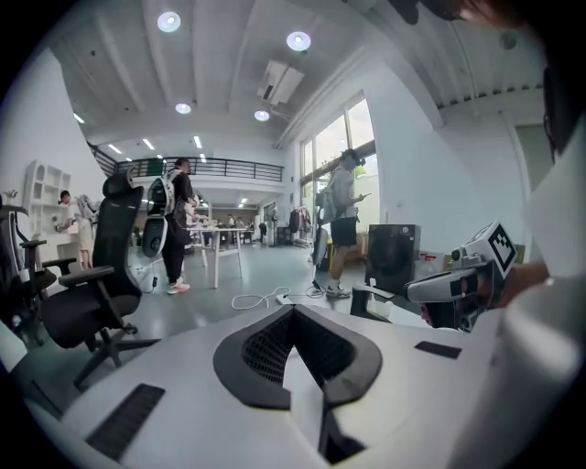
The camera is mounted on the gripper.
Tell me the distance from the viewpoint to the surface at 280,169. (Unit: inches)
Around 237.7 in.
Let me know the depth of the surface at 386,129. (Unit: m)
Around 1.927 m.
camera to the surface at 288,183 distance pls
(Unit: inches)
Around 221.2 in.
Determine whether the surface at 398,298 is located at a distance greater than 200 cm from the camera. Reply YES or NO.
NO.
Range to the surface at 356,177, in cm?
Around 305.2 cm.
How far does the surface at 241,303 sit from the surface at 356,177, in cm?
Around 347.0 cm.
